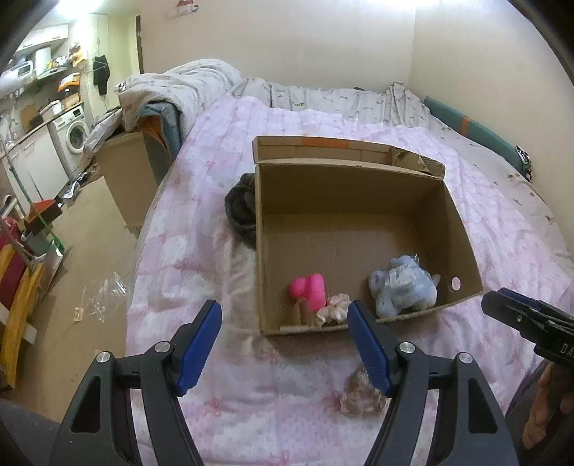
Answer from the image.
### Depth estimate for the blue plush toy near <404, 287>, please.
23.1 centimetres

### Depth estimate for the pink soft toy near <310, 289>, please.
24.7 centimetres

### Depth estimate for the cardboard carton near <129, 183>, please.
70.0 centimetres

